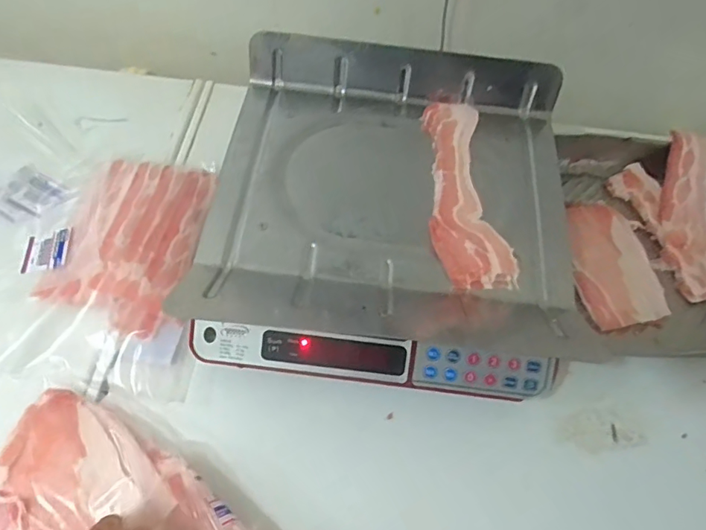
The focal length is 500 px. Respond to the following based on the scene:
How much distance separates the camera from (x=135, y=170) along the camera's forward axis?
0.597m

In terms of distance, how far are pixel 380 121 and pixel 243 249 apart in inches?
8.76

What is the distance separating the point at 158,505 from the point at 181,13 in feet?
2.187

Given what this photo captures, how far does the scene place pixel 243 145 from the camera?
0.522 m

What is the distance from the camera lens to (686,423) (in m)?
0.508

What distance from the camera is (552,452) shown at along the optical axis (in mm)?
488

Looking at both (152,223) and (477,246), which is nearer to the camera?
(477,246)

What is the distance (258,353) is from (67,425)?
7.07 inches

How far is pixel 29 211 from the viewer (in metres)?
0.577

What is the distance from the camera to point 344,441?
491 millimetres

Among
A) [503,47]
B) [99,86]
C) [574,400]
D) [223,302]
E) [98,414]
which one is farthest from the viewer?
[503,47]

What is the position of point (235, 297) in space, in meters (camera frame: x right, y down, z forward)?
(-0.095, 0.026, 0.407)

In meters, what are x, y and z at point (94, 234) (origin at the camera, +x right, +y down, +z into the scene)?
(-0.280, -0.033, 0.543)

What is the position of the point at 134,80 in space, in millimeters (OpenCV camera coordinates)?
(-313, -265, 720)

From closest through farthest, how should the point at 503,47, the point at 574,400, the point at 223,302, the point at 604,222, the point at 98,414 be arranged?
the point at 223,302
the point at 98,414
the point at 574,400
the point at 604,222
the point at 503,47

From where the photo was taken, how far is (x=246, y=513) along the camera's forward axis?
44.8 centimetres

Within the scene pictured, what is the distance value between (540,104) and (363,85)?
20.0 centimetres

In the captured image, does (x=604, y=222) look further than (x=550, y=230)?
Yes

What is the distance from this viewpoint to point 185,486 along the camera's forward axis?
42.3cm

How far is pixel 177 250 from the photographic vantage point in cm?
54.3

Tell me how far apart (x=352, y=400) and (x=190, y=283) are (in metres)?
0.196

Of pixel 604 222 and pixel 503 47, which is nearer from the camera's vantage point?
pixel 604 222

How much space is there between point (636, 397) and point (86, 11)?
90.2 cm
